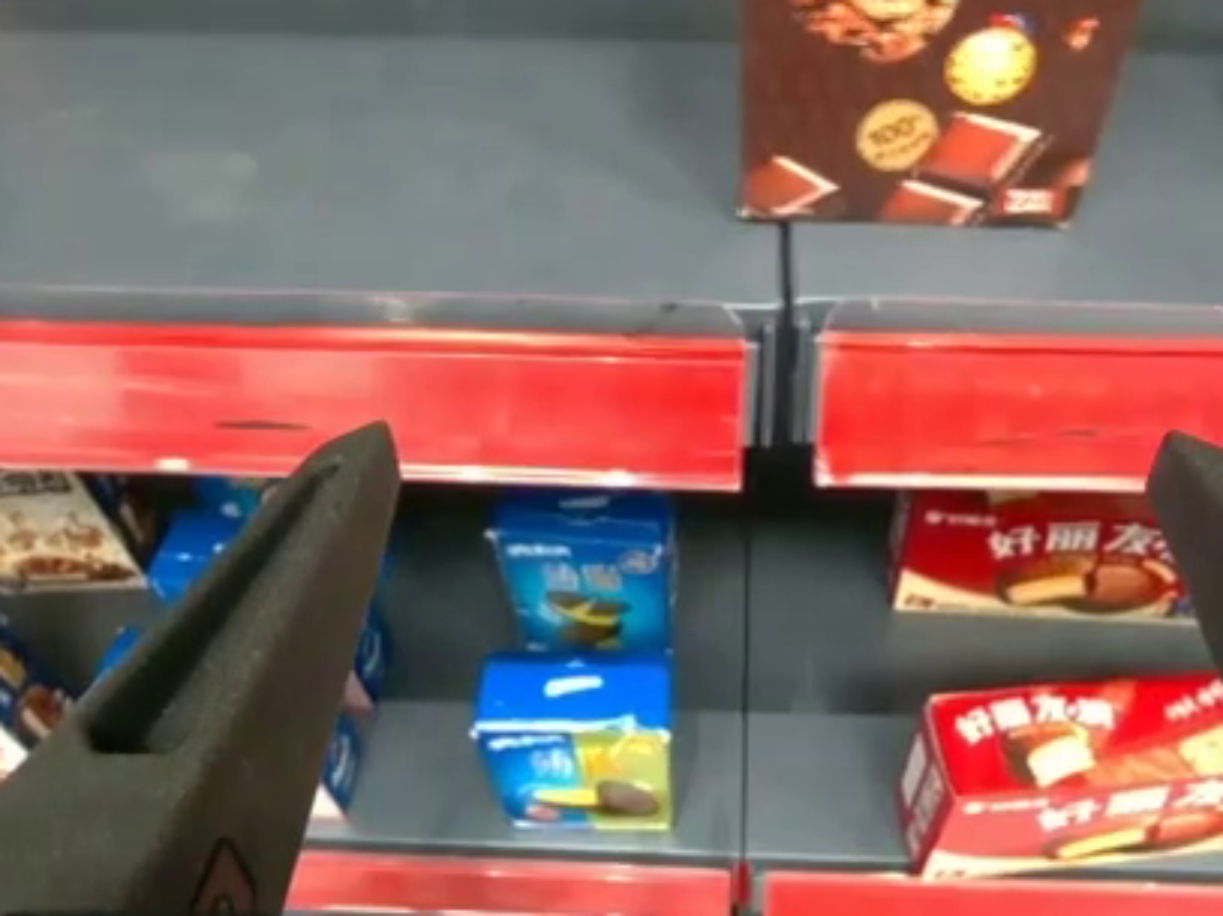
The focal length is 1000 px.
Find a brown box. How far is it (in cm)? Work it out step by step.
Location: (933, 55)
Edges: (743, 87), (1113, 87)
Size in pixels = 1113 - 743 = 370 px
Actual size ~ 8.4 cm
Distance = focal length * actual size / size in pixels = 1000 * 8.4 / 370 = 22.7 cm
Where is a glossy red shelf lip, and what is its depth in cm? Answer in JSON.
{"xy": [578, 409], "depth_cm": 24.2}
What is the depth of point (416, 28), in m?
0.32
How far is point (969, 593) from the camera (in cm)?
63.0
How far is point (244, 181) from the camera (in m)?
0.27
